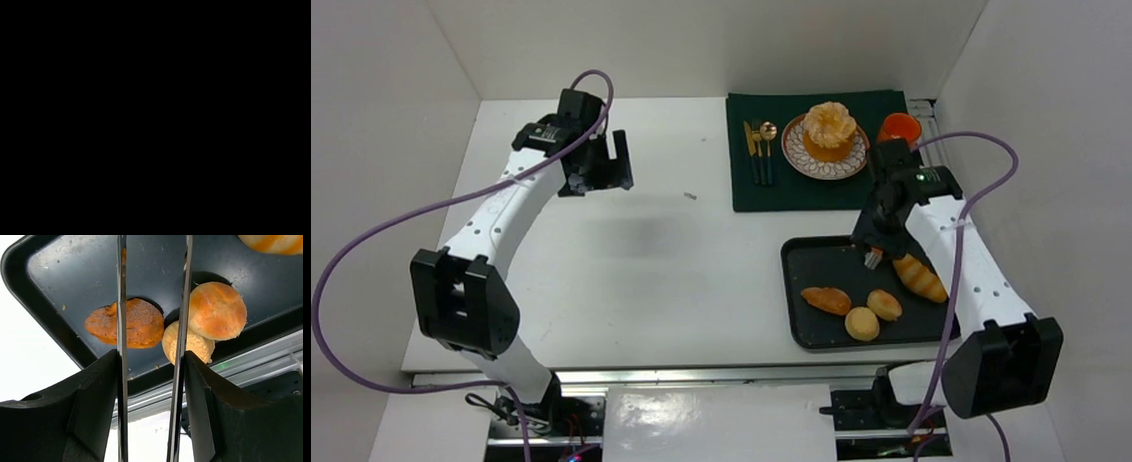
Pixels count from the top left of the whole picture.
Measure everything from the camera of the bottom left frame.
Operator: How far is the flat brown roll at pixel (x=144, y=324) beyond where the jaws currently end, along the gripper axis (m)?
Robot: 0.089 m.
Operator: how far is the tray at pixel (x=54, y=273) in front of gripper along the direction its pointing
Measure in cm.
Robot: 13.6 cm.
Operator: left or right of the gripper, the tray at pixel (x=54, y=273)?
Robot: Left.
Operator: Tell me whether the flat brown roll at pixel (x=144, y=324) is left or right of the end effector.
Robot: Left.
